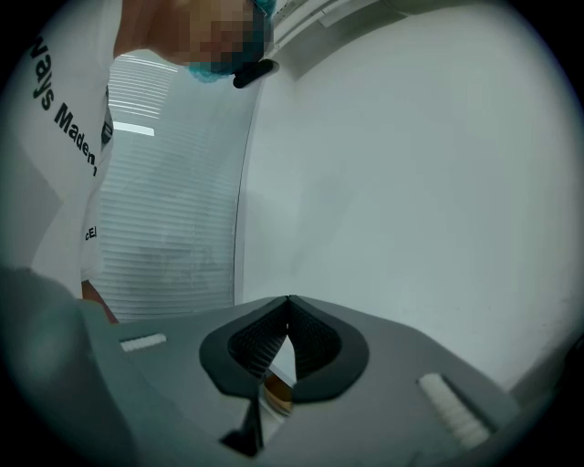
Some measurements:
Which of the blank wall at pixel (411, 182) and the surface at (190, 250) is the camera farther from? surface at (190, 250)
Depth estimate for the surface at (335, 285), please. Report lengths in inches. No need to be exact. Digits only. 18
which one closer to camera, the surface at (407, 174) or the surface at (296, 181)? surface at (407, 174)
